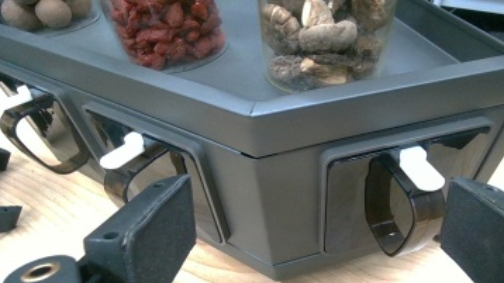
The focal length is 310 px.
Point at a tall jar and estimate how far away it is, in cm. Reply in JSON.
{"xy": [325, 35], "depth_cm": 12.7}
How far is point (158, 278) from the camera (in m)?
0.073
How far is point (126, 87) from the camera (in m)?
0.139
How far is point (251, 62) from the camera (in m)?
0.179
